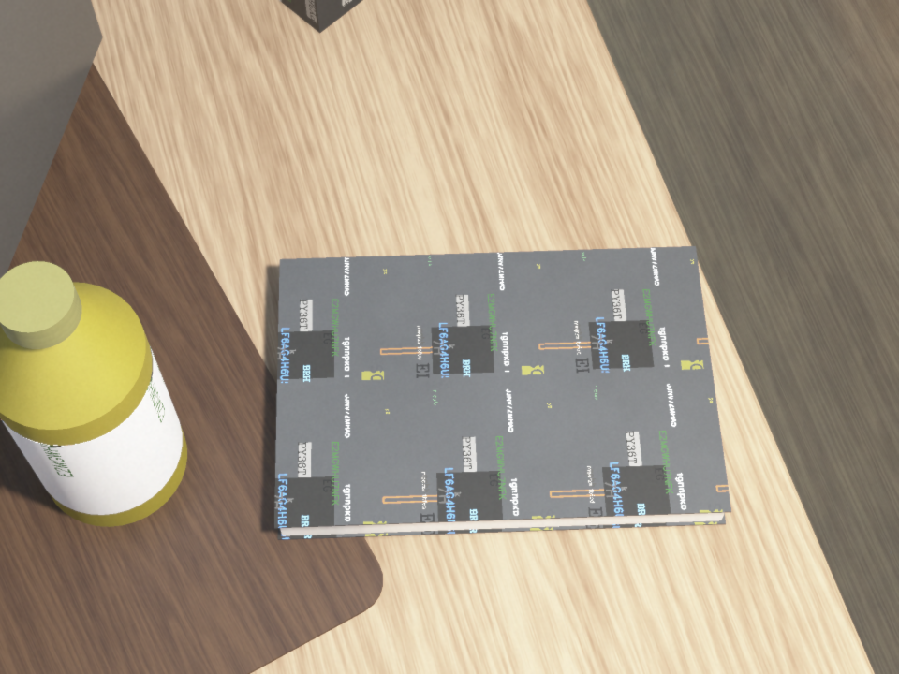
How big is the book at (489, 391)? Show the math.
Real size ~ 19.9 cm
Edges: (277, 399), (713, 384)
Size in pixels = sqrt((713 - 277)**2 + (399 - 384)**2) = 436 px
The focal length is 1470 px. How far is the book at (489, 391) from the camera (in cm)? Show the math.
Distance from the camera = focal length * real size / size in pixels = 1470 * 19.9 / 436 = 67.1 cm
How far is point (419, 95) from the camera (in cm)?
77.0
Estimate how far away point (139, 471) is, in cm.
61.9
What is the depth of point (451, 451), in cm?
65.5
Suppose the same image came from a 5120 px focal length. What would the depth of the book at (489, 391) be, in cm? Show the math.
Distance from the camera = focal length * real size / size in pixels = 5120 * 19.9 / 436 = 233.7 cm
